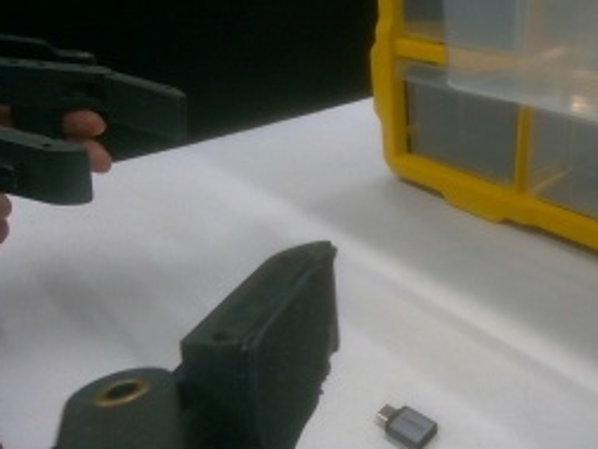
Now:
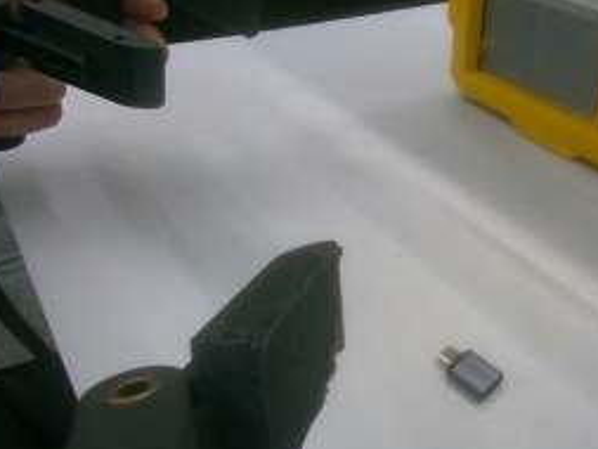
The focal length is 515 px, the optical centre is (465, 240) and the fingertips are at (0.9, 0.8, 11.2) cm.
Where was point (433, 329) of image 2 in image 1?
[372, 392]
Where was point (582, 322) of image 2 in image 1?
[512, 368]
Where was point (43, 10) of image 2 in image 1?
out of view
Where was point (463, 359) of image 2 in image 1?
[398, 414]
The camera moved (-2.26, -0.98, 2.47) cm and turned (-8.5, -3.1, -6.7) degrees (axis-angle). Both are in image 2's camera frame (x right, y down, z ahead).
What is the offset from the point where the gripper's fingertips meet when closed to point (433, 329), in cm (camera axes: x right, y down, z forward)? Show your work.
Same point in image 1: (372, 392)
Lens distortion: small
With the camera's turn undone = (372, 392) rotated by (8.5, 3.1, 6.7) degrees = (391, 301)
Disparity in x = 391 - 433 = -42 px
Pixels from centre = 391 - 465 = -74 px
Depth = (focal length * move right - pixels from centre * move ahead) / disparity = (515 * (-2.26) - (-74) * 2.47) / (-42) = (-1163.9 - (-182.78)) / (-42) = -981.12 / (-42) = 23.4 cm
Right of the camera = (x - centre x) * depth / focal length = (433 - 465) * 23.4 / 515 = -1.5 cm
Down from the camera = (y - centre y) * depth / focal length = (329 - 240) * 23.4 / 515 = 4.0 cm
Offset = (right, down, depth) - fingertips = (-1.5, 4.0, 23.4) - (0.9, 0.8, 11.2) = (-2.4, 3.2, 12.2) cm
If I closed now, would that point be between the fingertips? no
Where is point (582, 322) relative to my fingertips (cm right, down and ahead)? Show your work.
Same point in image 1: (512, 368)
Lens distortion: small
With the camera's turn undone = (512, 368) rotated by (8.5, 3.1, 6.7) degrees = (528, 296)
Disparity in x = 528 - 582 = -54 px
Pixels from centre = 528 - 465 = 63 px
Depth = (focal length * move right - pixels from centre * move ahead) / disparity = (515 * (-2.26) - 63 * 2.47) / (-54) = (-1163.9 - 155.61) / (-54) = -1319.51 / (-54) = 24.4 cm
Right of the camera = (x - centre x) * depth / focal length = (582 - 465) * 24.4 / 515 = 5.5 cm
Down from the camera = (y - centre y) * depth / focal length = (322 - 240) * 24.4 / 515 = 3.9 cm
Offset = (right, down, depth) - fingertips = (5.5, 3.9, 24.4) - (0.9, 0.8, 11.2) = (4.6, 3.1, 13.2) cm
If I closed now, would that point be between the fingertips? no
